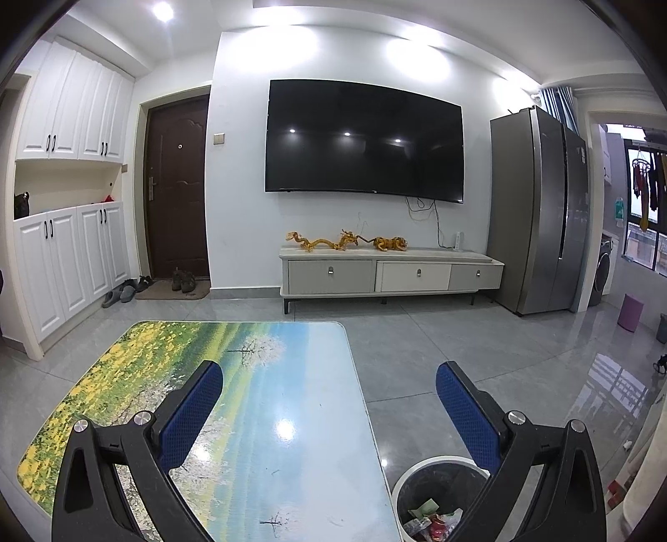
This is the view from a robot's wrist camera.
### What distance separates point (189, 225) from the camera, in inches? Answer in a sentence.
The distance between the lens and point (189, 225) is 89.9 inches.

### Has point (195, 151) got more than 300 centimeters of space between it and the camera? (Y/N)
N

